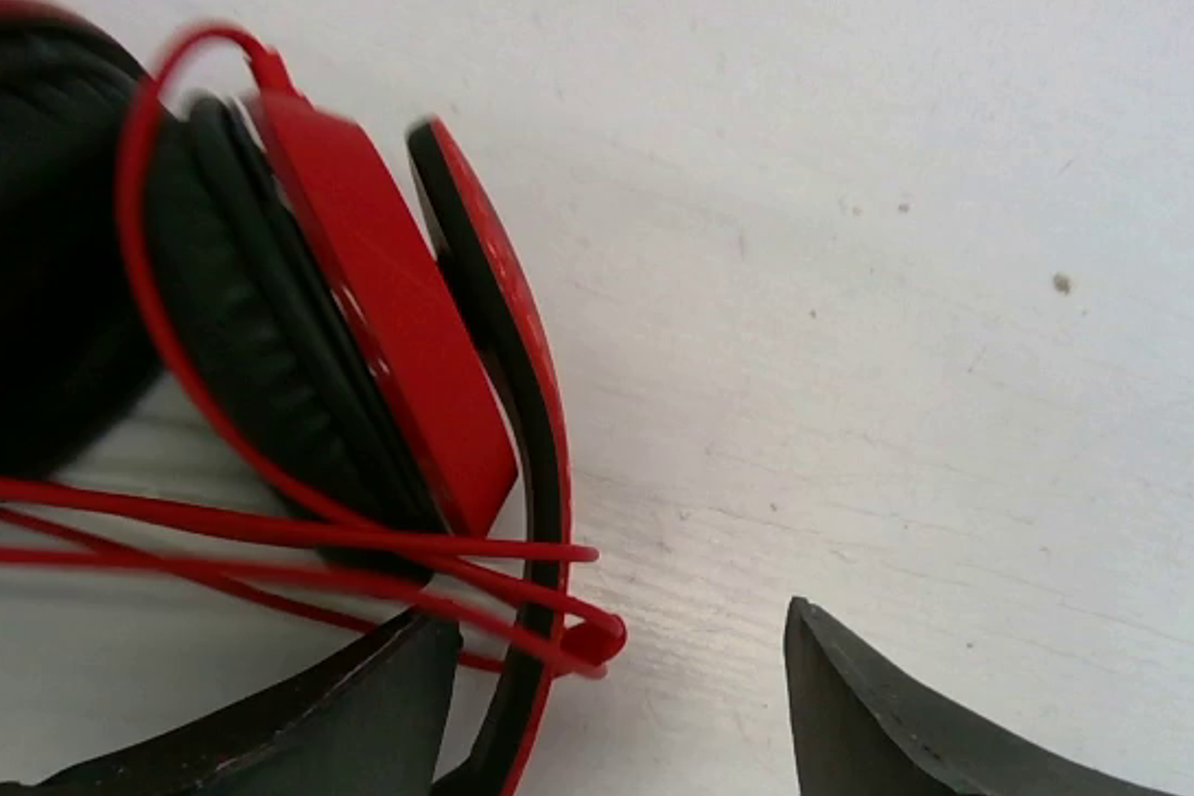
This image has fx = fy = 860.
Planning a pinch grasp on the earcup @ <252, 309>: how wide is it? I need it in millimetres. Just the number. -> 21
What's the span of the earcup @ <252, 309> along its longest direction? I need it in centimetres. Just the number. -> 6.0
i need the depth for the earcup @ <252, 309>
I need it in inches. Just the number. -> 4.6
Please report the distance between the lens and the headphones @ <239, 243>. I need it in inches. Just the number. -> 4.6
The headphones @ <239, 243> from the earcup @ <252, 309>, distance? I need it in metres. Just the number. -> 0.009
